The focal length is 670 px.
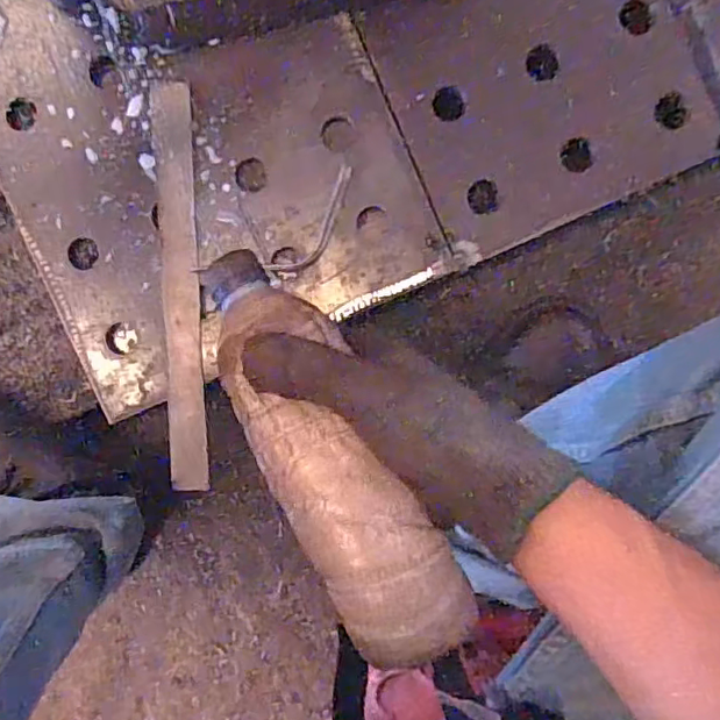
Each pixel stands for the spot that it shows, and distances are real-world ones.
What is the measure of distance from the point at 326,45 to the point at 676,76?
0.873ft

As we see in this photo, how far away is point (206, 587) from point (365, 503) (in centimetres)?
40.2

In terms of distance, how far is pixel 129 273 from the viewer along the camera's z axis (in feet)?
1.745

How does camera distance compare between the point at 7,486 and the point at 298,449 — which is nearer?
the point at 298,449

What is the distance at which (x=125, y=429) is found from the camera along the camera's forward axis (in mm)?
573

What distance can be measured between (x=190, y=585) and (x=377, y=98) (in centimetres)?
47.6

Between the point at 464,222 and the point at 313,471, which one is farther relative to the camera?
the point at 464,222

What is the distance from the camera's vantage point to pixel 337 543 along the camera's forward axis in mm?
311

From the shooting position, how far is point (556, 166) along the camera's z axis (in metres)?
0.546

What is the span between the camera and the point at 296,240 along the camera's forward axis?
1.756ft

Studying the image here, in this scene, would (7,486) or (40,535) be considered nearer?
(40,535)

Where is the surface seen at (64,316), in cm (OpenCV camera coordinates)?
(-24.5, -3.5, 52.8)

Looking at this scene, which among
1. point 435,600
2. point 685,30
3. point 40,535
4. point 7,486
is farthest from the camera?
point 685,30

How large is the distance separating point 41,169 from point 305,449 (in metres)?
0.367

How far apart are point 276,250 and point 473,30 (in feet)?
0.719

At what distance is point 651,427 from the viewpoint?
39.4cm

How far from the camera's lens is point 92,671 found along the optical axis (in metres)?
0.640

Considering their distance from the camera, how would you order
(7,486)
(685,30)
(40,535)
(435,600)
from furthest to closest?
(685,30) → (7,486) → (40,535) → (435,600)

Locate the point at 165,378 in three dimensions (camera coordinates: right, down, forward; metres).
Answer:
(-0.162, 0.016, 0.537)

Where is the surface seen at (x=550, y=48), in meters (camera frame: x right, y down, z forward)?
(0.138, -0.232, 0.544)

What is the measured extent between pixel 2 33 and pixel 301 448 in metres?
0.441

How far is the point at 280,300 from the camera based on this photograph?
1.124ft

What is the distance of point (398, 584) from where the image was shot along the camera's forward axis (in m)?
0.307
